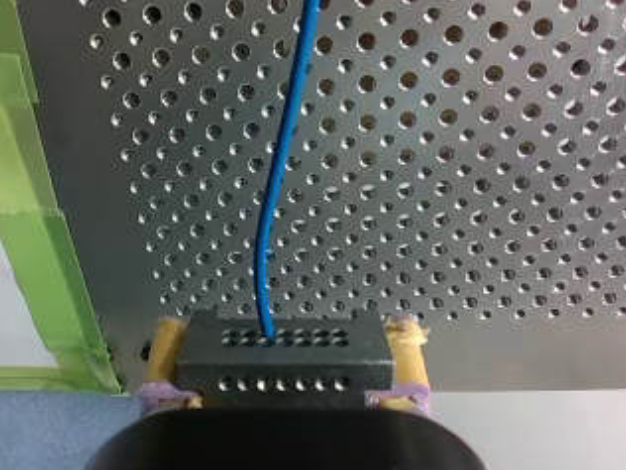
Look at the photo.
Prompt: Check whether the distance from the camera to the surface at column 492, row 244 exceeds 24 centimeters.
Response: Yes

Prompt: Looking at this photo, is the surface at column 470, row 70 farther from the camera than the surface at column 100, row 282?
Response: No

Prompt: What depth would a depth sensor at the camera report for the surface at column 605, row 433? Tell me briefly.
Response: 43.0 centimeters or so.

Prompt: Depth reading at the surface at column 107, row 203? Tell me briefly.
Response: Roughly 33.6 centimeters.

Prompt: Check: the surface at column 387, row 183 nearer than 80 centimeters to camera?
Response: Yes

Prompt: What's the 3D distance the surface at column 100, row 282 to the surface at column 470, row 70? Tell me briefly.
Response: ~24.6 centimeters

